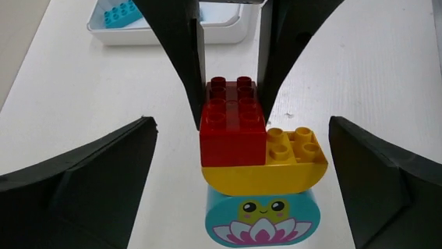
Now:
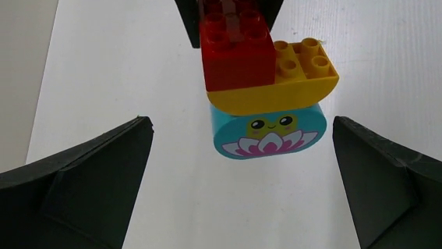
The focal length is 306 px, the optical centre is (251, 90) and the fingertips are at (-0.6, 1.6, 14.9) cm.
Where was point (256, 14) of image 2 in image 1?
[253, 101]
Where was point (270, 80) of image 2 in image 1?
[261, 161]
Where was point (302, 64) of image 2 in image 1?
[294, 149]
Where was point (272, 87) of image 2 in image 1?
[263, 168]
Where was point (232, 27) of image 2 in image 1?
[232, 112]
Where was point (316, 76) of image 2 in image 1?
[306, 161]
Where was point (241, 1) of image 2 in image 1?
[242, 90]
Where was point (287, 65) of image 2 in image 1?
[278, 148]
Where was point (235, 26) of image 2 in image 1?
[235, 111]
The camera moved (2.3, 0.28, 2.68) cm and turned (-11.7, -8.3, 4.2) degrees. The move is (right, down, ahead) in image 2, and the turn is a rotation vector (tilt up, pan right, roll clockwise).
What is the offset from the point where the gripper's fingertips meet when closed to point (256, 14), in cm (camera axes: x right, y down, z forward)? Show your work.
In image 1: (253, 101)
Lens distortion: small
With the camera's turn undone = (253, 101) rotated by (11.7, 8.3, -4.2) degrees = (297, 36)
Shift in x = 297 - 256 = 41 px
Pixels from centre = 297 - 251 = 46 px
Depth = (focal length × move right - pixels from centre × move ahead) / shift = (306 × 2.3 - 46 × 2.68) / 41 = (703.8 - 123.28) / 41 = 580.52 / 41 = 14.2 cm
Right of the camera = (x - centre x) × depth / focal length = (256 - 251) × 14.2 / 306 = 0.2 cm
Down from the camera = (y - centre y) × depth / focal length = (14 - 90) × 14.2 / 306 = -3.5 cm
From the fingertips = (right, down, depth) - fingertips = (0.2, -3.5, 14.2) - (-0.6, 1.6, 14.9) = (0.8, -5.1, -0.7) cm
If I closed now, would that point be between the fingertips? no
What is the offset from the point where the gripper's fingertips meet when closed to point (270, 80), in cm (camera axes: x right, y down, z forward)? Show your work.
In image 1: (261, 161)
Lens distortion: small
With the camera's turn undone = (261, 161) rotated by (11.7, 8.3, -4.2) degrees = (308, 95)
Shift in x = 308 - 270 = 38 px
Pixels from centre = 308 - 251 = 57 px
Depth = (focal length × move right - pixels from centre × move ahead) / shift = (306 × 2.3 - 57 × 2.68) / 38 = (703.8 - 152.76) / 38 = 551.04 / 38 = 14.5 cm
Right of the camera = (x - centre x) × depth / focal length = (270 - 251) × 14.5 / 306 = 0.9 cm
Down from the camera = (y - centre y) × depth / focal length = (80 - 90) × 14.5 / 306 = -0.5 cm
From the fingertips = (right, down, depth) - fingertips = (0.9, -0.5, 14.5) - (-0.6, 1.6, 14.9) = (1.5, -2.1, -0.4) cm
If I closed now, would that point be between the fingertips? maybe
